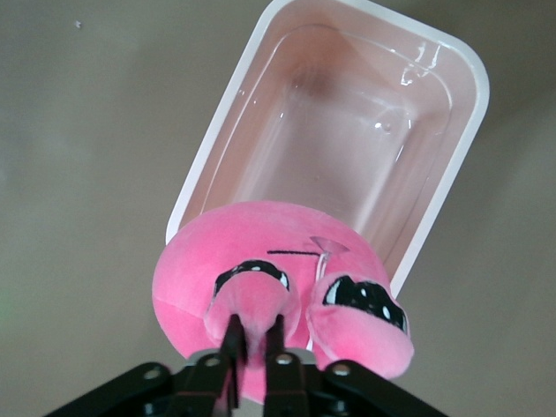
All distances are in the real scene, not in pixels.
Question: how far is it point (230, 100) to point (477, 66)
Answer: ~23.1 cm

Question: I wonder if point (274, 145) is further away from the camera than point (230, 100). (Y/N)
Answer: Y

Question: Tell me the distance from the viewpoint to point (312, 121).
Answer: ~46.0 cm

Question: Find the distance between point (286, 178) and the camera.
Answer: ~46.7 cm

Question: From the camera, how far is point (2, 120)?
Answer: ~50.4 cm

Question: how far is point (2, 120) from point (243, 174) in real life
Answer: ~37.5 cm

